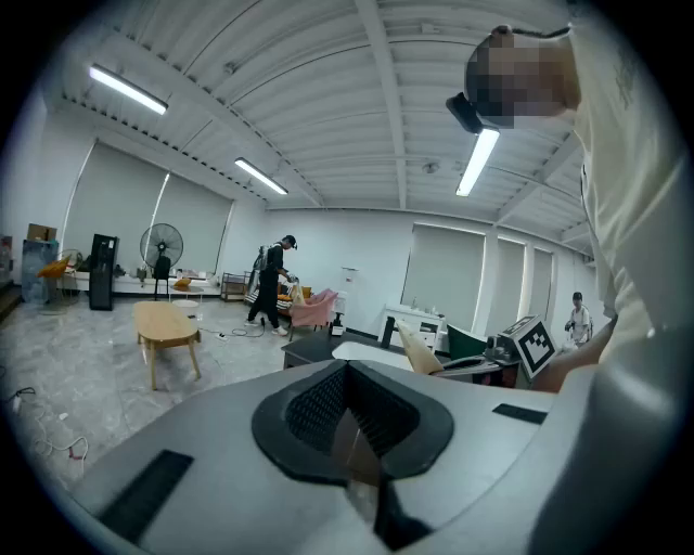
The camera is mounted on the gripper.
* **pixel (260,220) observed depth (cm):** 458
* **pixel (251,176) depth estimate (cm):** 308
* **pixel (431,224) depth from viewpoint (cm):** 318
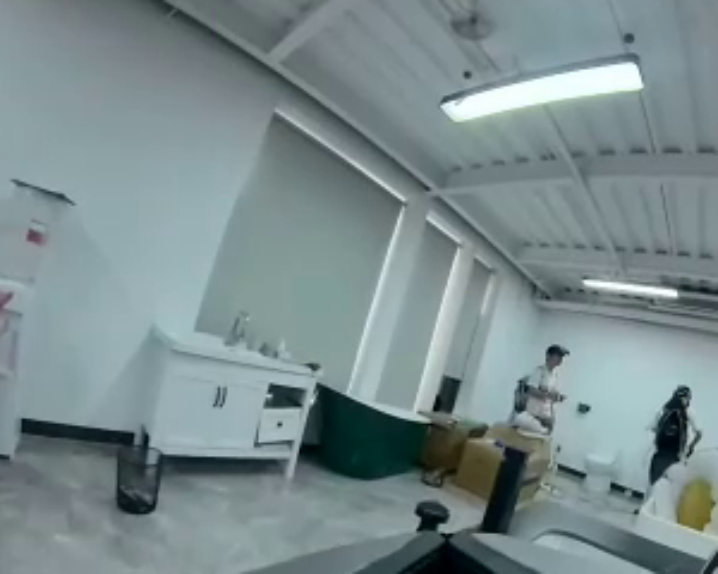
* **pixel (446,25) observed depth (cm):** 198
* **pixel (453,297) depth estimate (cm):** 434
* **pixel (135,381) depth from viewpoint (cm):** 230
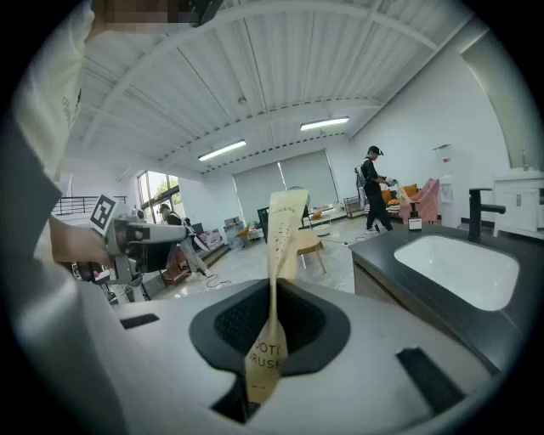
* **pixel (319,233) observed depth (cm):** 321
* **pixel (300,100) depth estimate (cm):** 205
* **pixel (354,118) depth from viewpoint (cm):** 293
